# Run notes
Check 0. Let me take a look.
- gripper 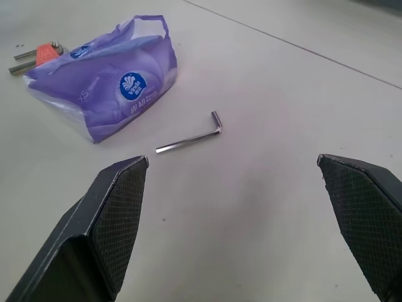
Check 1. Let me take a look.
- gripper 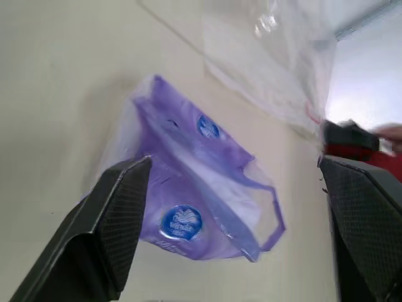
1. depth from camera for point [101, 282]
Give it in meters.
0.064 m
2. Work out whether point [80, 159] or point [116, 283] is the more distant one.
Point [80, 159]
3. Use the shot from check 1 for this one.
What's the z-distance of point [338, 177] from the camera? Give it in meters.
0.088 m
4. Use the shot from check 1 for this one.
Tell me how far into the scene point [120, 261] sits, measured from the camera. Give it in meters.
0.069 m
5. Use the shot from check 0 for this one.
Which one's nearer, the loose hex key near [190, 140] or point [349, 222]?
Point [349, 222]
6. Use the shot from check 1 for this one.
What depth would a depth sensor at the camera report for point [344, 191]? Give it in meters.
0.084 m
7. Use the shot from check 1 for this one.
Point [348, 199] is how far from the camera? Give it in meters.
0.081 m
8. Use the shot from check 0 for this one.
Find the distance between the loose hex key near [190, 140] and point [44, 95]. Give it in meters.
0.132 m
